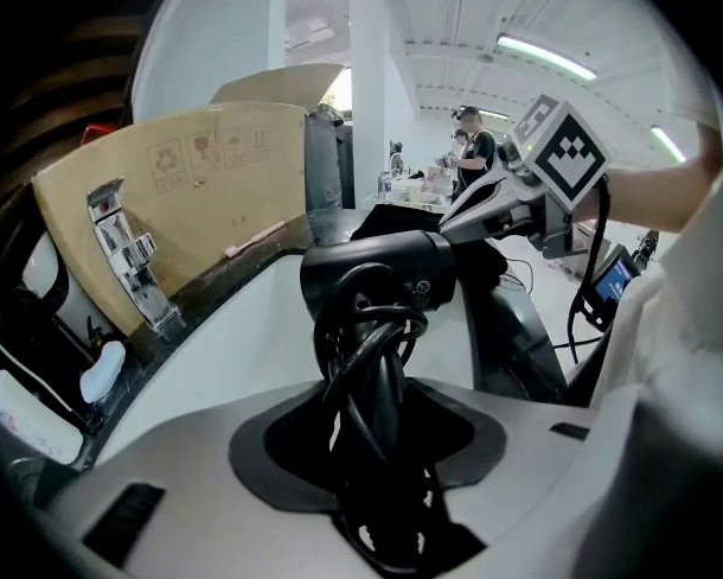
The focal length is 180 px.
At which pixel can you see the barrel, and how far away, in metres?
(384, 273), 0.109 metres

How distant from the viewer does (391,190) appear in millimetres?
1104

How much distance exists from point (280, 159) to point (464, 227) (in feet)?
1.327

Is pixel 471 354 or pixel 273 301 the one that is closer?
pixel 471 354

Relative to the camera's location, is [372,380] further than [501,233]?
No

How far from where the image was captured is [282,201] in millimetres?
396

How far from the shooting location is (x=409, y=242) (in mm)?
116

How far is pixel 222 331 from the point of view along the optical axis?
0.690ft

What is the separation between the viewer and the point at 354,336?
0.343 feet

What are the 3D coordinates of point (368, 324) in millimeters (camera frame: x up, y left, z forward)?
(-21, -4, 104)

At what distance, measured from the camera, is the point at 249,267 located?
0.853 ft

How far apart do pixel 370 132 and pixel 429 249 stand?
144.5cm

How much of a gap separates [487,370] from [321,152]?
1.189m

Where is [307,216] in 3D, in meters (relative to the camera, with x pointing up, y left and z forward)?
(0.204, 0.151, 0.469)

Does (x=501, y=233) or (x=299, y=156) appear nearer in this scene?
(x=501, y=233)

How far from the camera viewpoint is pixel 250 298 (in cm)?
25.2

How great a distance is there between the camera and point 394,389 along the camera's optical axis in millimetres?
91

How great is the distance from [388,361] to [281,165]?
453 mm
